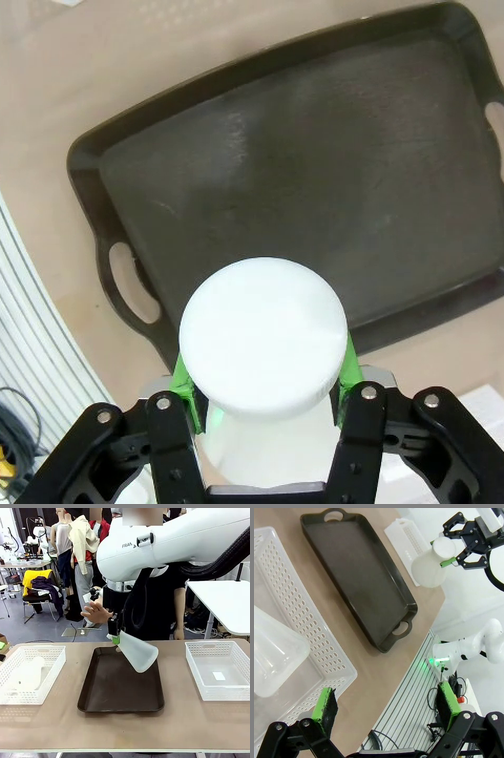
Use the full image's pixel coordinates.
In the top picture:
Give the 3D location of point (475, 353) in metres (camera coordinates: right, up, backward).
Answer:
(0.257, -0.116, -0.377)

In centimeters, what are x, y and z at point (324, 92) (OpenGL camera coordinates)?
(6.0, 13.6, -30.1)

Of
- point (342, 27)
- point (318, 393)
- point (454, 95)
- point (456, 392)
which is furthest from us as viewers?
point (456, 392)

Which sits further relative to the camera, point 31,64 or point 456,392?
point 456,392

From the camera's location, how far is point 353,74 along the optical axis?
0.295 meters

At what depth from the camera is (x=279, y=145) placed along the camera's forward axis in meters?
0.317

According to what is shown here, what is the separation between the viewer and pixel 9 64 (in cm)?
30.1

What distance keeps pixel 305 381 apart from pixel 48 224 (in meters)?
0.342

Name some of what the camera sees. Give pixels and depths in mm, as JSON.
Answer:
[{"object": "flat white disc", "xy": [263, 334], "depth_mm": 108}]

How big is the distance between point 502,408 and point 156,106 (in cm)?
46.4

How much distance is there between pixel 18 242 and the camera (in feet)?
1.673

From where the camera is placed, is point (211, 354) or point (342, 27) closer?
point (211, 354)

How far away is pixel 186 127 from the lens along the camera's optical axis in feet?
1.036

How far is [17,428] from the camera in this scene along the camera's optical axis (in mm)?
631

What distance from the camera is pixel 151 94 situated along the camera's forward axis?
0.311 m

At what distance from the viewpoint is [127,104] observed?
31.4 cm

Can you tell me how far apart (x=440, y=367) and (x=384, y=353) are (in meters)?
0.076

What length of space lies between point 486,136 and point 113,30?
1.175ft
